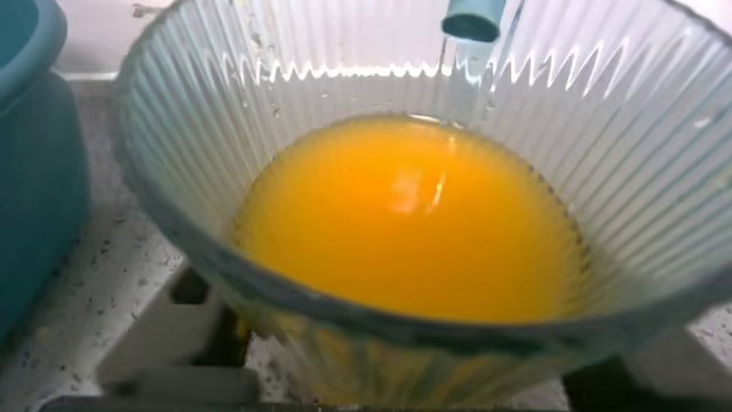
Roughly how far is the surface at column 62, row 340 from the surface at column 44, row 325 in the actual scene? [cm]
1.1 centimeters
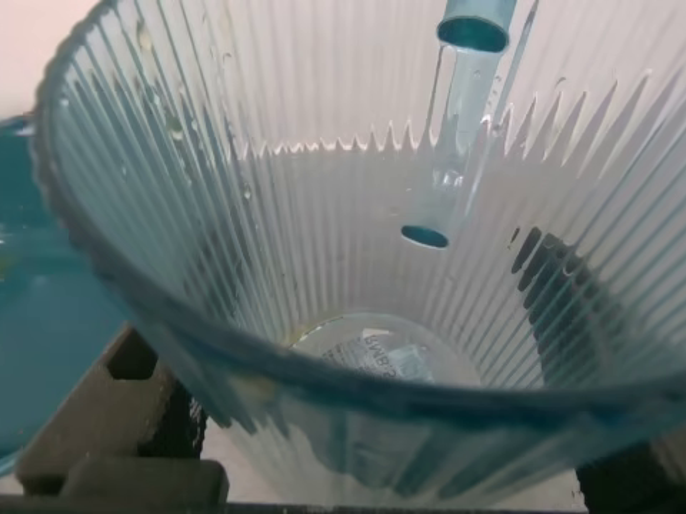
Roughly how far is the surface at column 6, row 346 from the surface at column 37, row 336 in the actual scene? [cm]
1.8 centimeters
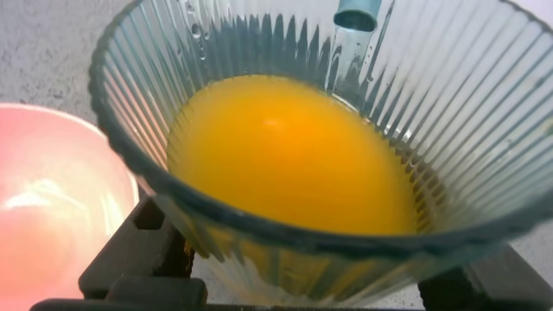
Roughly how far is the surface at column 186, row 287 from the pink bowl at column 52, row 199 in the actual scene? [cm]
19.3 centimeters
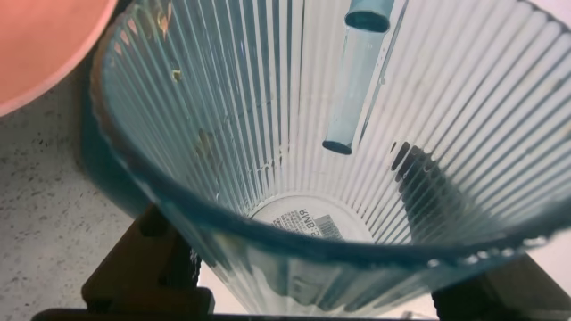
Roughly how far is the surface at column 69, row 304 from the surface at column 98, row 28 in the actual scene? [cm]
22.4 centimeters
